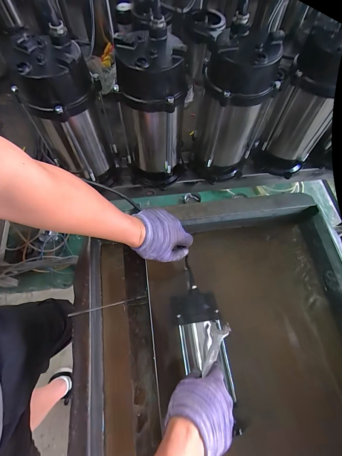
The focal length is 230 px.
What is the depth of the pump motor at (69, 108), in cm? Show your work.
Edges: (29, 33), (97, 182)
Actual size ≈ 32.6 cm
Size in the image = sqrt((97 - 29)^2 + (182 - 33)^2) = 164 px
Depth = focal length * actual size / size in the image = 230 * 32.6 / 164 = 45.7 cm
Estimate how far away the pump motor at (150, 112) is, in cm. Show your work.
Edges: (152, 16), (166, 187)
Actual size ≈ 35.2 cm
Size in the image = sqrt((166 - 152)^2 + (187 - 16)^2) = 172 px
Depth = focal length * actual size / size in the image = 230 * 35.2 / 172 = 47.1 cm
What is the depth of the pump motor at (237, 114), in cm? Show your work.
Edges: (251, 31), (224, 180)
Actual size ≈ 31.9 cm
Size in the image = sqrt((251 - 224)^2 + (180 - 31)^2) = 151 px
Depth = focal length * actual size / size in the image = 230 * 31.9 / 151 = 48.6 cm
